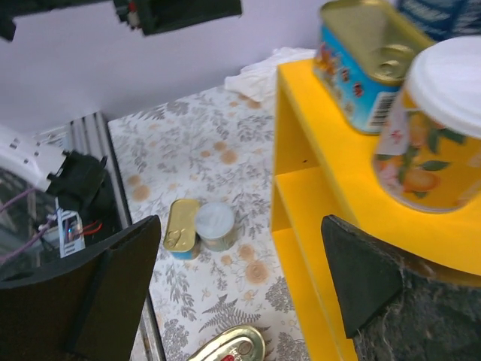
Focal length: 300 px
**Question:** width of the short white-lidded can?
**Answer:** 2.5 inches

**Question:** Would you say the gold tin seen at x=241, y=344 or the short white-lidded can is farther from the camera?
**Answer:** the short white-lidded can

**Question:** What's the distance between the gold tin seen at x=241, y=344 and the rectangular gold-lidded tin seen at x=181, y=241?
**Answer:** 7.3 inches

